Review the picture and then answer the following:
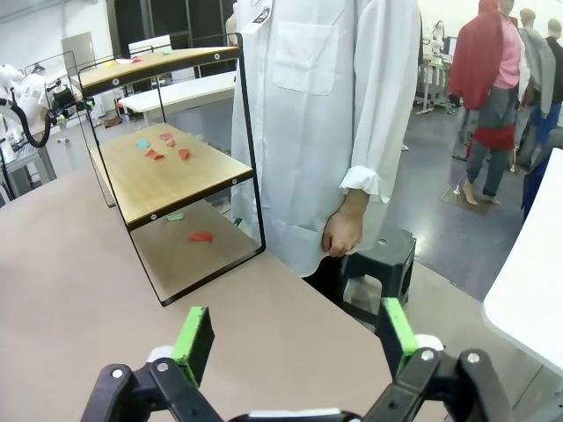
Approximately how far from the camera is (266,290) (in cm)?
49.2

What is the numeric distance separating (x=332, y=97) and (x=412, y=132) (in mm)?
3234

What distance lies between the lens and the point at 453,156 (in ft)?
9.108

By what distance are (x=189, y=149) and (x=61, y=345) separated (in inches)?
16.51

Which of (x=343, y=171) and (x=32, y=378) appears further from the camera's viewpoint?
(x=343, y=171)

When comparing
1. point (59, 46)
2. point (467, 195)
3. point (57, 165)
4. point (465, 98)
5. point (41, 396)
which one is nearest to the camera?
point (41, 396)

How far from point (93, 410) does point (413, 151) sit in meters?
3.196

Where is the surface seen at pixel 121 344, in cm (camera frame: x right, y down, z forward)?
(-23.9, 18.9, 40.7)

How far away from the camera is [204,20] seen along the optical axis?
5916 millimetres

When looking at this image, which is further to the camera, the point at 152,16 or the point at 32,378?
the point at 152,16

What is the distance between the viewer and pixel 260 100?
602 millimetres

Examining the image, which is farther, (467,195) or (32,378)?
(467,195)

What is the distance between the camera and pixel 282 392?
0.348m

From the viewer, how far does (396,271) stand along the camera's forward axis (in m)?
1.121

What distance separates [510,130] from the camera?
1766 millimetres

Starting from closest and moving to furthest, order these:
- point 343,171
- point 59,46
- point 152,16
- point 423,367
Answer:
point 423,367
point 343,171
point 59,46
point 152,16

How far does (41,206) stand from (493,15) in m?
2.585

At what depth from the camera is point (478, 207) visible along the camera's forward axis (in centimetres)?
206.4

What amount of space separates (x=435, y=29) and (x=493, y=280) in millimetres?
3798

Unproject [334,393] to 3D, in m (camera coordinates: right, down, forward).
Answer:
(0.064, 0.214, 0.342)

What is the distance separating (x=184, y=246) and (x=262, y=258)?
15.8 centimetres

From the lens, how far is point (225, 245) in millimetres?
589

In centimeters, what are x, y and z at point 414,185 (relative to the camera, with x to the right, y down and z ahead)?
(105.6, -25.3, 236.1)
